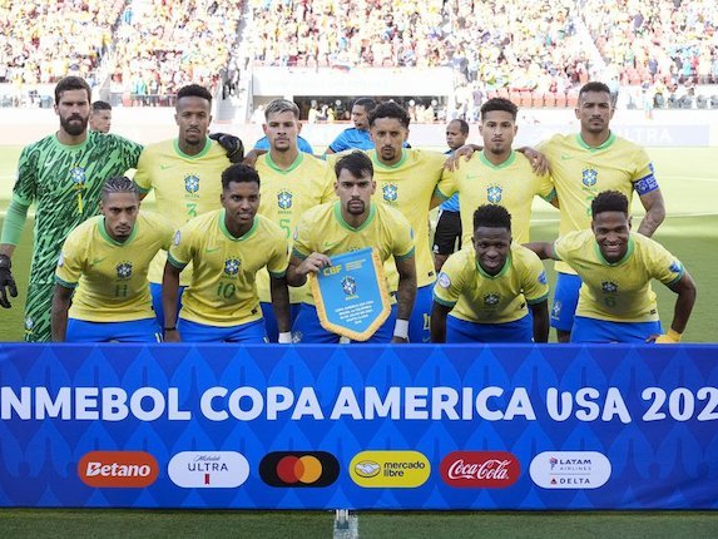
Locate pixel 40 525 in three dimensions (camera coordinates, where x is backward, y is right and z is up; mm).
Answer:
(-5299, -1628, -1311)

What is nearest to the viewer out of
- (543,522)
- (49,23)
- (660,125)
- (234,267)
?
(543,522)

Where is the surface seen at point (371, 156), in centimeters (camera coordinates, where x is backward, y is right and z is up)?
(-759, 9, 83)

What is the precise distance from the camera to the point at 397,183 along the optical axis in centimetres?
736

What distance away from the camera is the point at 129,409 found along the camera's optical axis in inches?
213

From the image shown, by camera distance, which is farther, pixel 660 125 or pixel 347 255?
pixel 660 125

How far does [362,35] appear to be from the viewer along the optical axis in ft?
141

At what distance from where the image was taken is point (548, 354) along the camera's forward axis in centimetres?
539

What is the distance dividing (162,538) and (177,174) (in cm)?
278

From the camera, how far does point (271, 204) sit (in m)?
7.19

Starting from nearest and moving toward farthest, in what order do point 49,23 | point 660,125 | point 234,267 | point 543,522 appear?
point 543,522, point 234,267, point 660,125, point 49,23

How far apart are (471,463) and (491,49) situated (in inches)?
1503

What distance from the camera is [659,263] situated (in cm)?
640

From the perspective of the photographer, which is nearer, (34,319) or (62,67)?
(34,319)

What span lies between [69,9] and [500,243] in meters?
43.0

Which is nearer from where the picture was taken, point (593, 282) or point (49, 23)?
point (593, 282)

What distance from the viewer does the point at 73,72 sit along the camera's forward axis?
4005 centimetres

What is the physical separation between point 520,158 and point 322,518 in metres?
3.28

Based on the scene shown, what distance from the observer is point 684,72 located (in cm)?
4023

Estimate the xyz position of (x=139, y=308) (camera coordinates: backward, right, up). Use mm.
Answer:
(-6748, -1426, -257)

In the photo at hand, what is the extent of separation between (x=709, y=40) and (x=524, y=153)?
3752cm

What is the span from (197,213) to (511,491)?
2.92m

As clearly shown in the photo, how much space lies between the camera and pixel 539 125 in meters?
33.3
